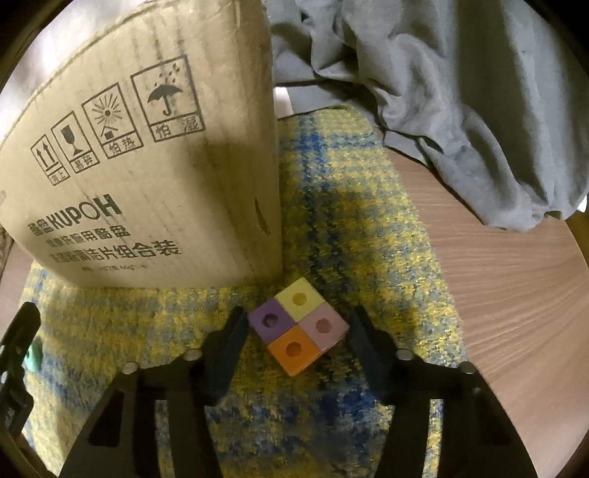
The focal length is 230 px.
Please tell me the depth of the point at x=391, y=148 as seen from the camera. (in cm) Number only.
25.0
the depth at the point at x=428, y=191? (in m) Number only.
0.206
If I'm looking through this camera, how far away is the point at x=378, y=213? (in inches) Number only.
7.0
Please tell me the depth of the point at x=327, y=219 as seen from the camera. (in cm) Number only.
17.6
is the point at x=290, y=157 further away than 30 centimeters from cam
no
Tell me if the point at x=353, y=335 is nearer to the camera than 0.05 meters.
no
